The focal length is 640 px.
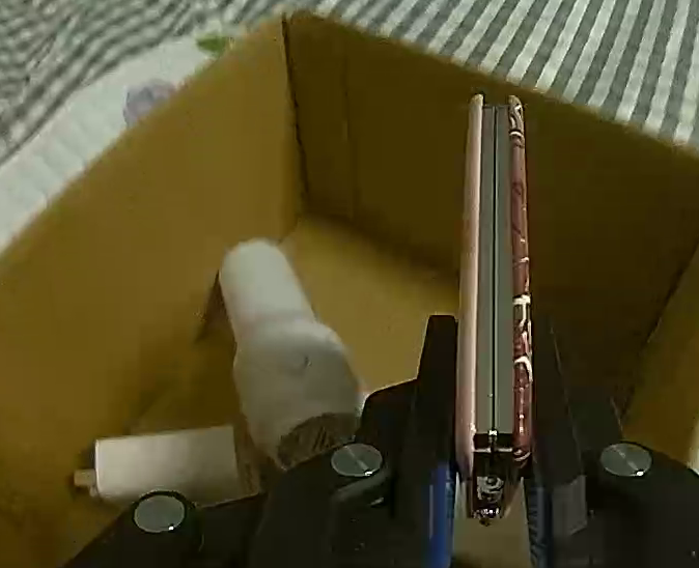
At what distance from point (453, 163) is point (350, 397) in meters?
0.099

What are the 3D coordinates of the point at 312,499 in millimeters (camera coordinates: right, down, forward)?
(-5, 26, 75)

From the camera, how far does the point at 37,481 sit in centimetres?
21.0

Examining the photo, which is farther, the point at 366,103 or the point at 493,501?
the point at 366,103

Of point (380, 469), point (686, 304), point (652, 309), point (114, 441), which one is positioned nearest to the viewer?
point (380, 469)

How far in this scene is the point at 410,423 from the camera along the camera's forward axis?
0.088 metres

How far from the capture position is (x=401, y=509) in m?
0.075

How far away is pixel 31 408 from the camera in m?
0.200

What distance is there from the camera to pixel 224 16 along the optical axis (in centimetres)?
43.5

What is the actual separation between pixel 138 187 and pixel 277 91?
77 mm

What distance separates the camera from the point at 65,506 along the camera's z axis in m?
0.227

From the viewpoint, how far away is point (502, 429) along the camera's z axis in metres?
0.080

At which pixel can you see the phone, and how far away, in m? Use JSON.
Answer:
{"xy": [496, 262], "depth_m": 0.096}

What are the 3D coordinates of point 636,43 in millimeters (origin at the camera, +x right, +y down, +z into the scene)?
(193, -163, 382)

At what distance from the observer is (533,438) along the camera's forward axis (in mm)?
81

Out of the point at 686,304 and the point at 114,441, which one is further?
the point at 114,441

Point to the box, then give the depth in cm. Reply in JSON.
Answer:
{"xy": [115, 262], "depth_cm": 21.7}

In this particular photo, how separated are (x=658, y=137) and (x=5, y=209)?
322mm

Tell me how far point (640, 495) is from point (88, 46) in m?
0.439
